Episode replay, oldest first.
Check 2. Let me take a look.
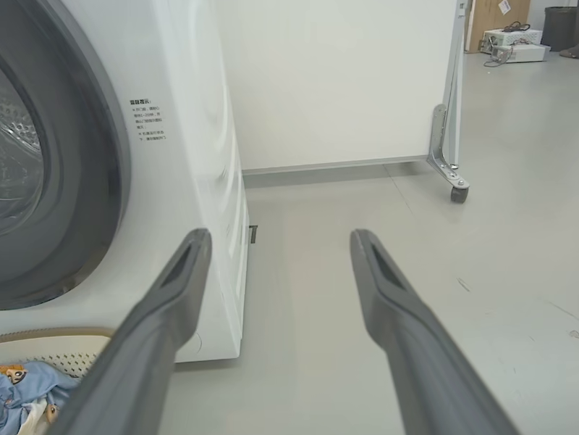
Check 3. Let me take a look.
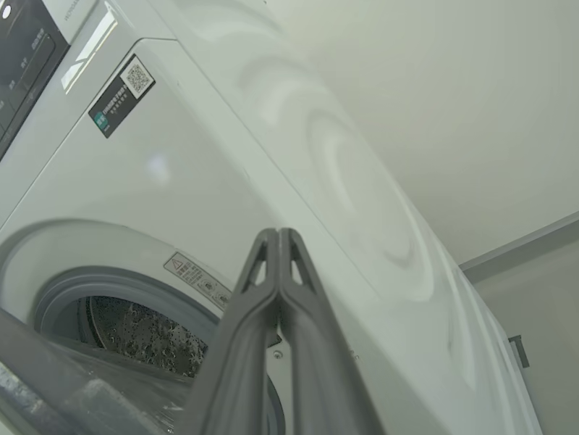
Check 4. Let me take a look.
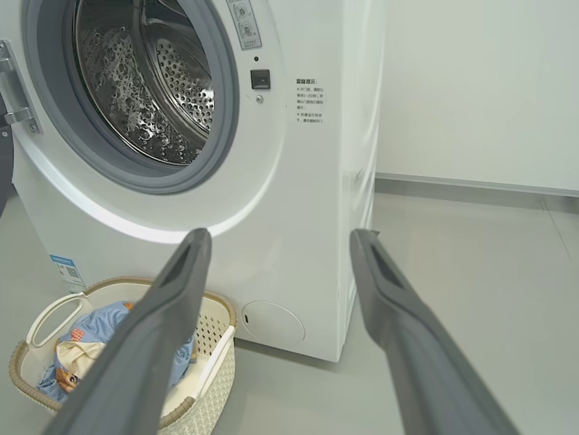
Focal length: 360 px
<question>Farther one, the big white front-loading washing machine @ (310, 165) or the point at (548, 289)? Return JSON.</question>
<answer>{"value": "point at (548, 289)"}</answer>
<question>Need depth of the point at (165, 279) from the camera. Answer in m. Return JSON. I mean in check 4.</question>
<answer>{"value_m": 0.088}</answer>
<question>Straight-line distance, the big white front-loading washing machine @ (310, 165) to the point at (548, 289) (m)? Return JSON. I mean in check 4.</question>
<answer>{"value_m": 0.631}</answer>
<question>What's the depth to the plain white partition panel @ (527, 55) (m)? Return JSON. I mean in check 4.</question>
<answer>{"value_m": 0.813}</answer>
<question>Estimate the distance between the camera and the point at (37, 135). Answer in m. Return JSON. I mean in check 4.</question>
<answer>{"value_m": 0.550}</answer>
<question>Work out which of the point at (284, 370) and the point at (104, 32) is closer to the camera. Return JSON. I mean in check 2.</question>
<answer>{"value": "point at (104, 32)"}</answer>
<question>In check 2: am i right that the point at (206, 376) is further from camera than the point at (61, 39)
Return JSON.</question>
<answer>{"value": true}</answer>
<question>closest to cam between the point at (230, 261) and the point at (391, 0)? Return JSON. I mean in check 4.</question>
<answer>{"value": "point at (230, 261)"}</answer>
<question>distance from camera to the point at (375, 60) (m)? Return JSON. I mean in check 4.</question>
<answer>{"value_m": 0.604}</answer>
